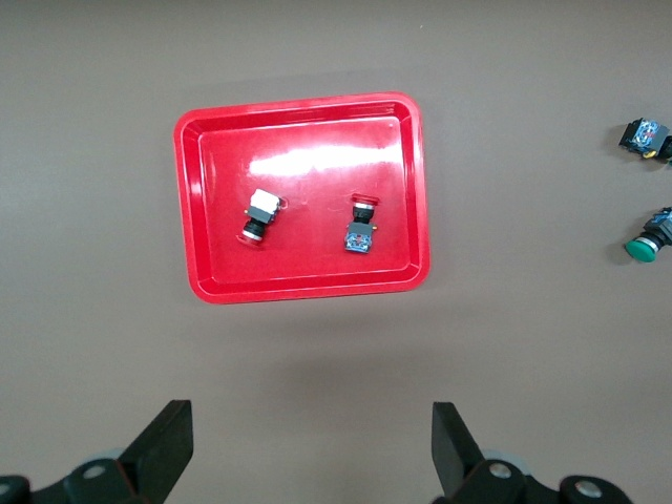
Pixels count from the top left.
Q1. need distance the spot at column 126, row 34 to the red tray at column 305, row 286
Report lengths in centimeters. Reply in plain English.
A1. Between the spot at column 126, row 34 and the red tray at column 305, row 286, the distance is 42.7 centimetres.

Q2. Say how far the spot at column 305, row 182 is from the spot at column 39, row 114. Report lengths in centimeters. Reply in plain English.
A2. The Euclidean distance from the spot at column 305, row 182 to the spot at column 39, row 114 measures 38.9 centimetres.

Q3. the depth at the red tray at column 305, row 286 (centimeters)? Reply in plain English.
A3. From where the picture was taken, the red tray at column 305, row 286 is about 56.1 centimetres away.

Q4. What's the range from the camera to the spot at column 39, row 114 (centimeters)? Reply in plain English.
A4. Looking through the camera, the spot at column 39, row 114 is about 57.1 centimetres away.

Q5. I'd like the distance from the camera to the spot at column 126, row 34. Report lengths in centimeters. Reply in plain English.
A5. The range from the camera to the spot at column 126, row 34 is 55.8 centimetres.

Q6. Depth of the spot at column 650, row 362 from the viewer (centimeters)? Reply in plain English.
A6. The camera depth at the spot at column 650, row 362 is 58.1 centimetres.

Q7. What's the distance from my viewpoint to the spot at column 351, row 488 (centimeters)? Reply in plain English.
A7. The spot at column 351, row 488 has a depth from the camera of 61.1 centimetres.

